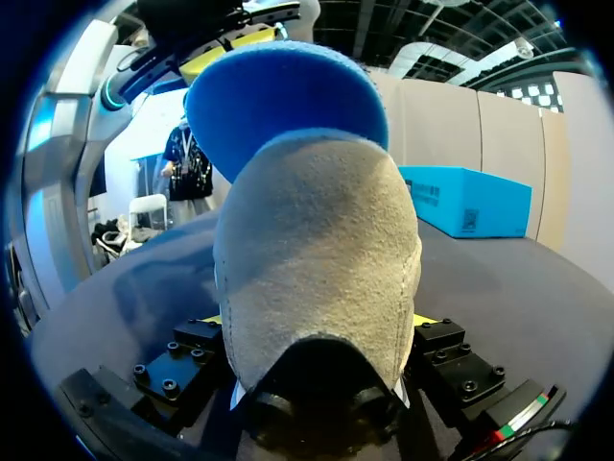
farther from viewpoint the surface at column 352, row 220 vs the surface at column 218, row 181	the surface at column 218, row 181
camera-nearest of the surface at column 457, row 176 and the surface at column 376, row 361	the surface at column 376, row 361
the surface at column 431, row 117 depth estimate	144.5cm
the suede shoe near column 317, row 251 camera distance	5.9cm
distance from camera to the surface at column 278, row 315	5.6cm
true distance the surface at column 278, row 315 to the surface at column 376, row 361	3.6cm
depth of the surface at column 342, row 161	6.2cm
